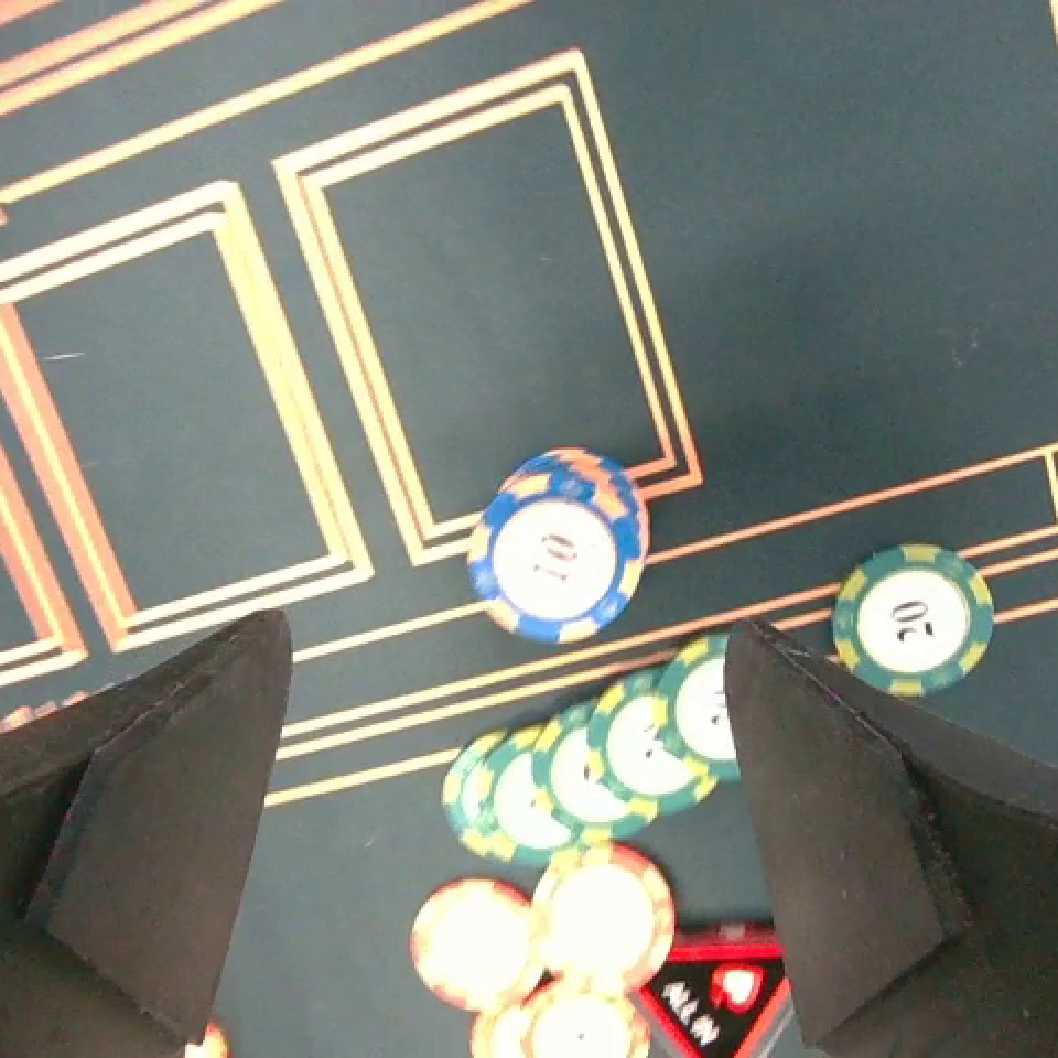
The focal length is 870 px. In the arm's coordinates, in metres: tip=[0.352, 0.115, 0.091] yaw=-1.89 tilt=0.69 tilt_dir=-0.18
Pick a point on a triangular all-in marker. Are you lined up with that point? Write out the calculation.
Triangular all-in marker: at (717, 1001)
Going straight down, the gripper lands at: (538, 563)
Gap right in the picture ≈ 0.050 m
Gap up in the picture ≈ -0.133 m
Picture right, in the arm's axes = (cos(yaw), sin(yaw)) = (cos(-1.89), sin(-1.89)) = (-0.314, -0.949)
Picture up, in the arm's axes = (-sin(yaw), cos(yaw)) = (0.949, -0.314)
Move = gap right × picture right + gap up × picture up = 0.050 × (-0.314, -0.949) + (-0.133) × (0.949, -0.314) = (-0.142, -0.006) m
Goal = tip + move = (0.352, 0.115) + (-0.142, -0.006) = (0.210, 0.109) m
Length of the move = √((-0.142)² + (-0.006)²) = 0.142 m
Lined up (within 0.02 m)? 0.142 ≥ 0.02, so no
